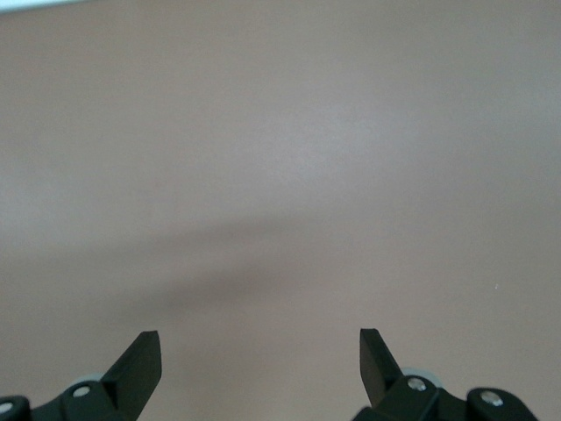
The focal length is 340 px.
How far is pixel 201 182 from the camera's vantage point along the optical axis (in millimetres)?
563

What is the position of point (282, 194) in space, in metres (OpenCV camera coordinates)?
(0.000, -0.029, 0.567)

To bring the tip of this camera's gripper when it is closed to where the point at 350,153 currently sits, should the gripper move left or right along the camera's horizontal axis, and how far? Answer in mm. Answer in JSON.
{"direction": "right", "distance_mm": 122}

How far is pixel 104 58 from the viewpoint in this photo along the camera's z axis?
535 mm

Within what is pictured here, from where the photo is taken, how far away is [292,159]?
1.835ft

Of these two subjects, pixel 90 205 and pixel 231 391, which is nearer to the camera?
pixel 90 205

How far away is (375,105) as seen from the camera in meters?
0.550

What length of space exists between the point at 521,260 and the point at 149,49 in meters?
0.713

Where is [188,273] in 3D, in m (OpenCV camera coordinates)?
(-0.160, 0.104, 0.577)

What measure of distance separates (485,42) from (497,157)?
0.186 meters

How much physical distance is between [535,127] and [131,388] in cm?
67.4

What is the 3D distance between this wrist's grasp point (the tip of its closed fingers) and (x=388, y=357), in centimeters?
6.4

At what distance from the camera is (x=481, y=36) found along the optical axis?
1.768ft

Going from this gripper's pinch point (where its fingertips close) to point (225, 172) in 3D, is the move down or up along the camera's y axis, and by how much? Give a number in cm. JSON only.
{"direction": "up", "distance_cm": 12.5}

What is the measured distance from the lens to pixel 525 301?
1.934ft

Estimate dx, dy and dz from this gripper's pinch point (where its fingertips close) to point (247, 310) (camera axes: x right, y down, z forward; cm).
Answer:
(-5.0, 11.1, 42.2)

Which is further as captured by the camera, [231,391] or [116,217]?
[231,391]

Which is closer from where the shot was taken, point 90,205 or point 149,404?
point 90,205

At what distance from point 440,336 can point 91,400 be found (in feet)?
2.033

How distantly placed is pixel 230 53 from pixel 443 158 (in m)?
0.388

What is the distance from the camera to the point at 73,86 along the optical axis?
539 mm

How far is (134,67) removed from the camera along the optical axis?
0.537 metres

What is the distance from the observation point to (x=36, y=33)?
0.529m

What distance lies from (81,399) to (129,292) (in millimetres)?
526

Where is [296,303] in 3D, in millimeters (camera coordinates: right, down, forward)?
(24, 159, 586)
